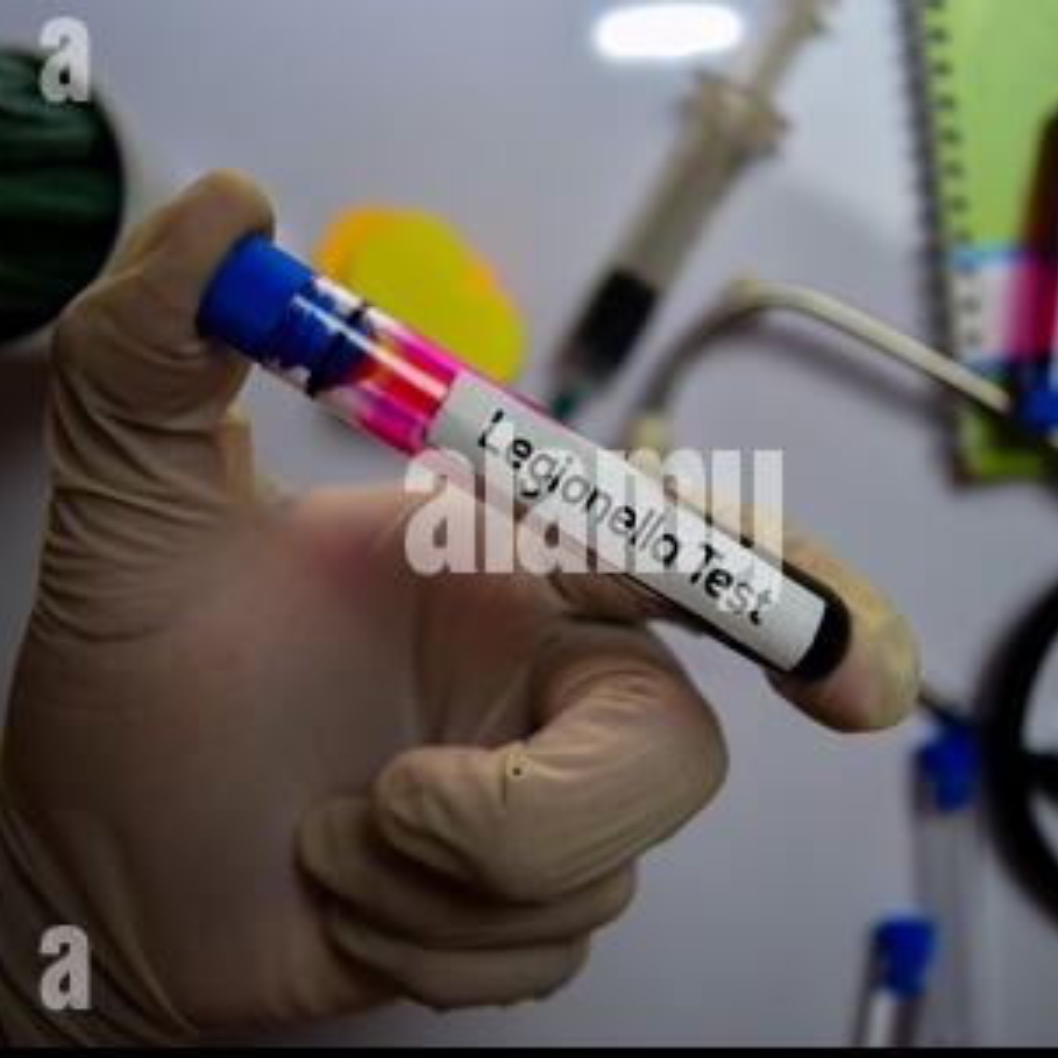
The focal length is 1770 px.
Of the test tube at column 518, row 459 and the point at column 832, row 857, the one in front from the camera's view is the test tube at column 518, row 459.
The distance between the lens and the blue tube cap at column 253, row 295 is 281 mm.
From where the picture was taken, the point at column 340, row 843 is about 311 mm away.
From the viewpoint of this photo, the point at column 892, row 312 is 387 mm away.
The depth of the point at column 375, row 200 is 382 mm.
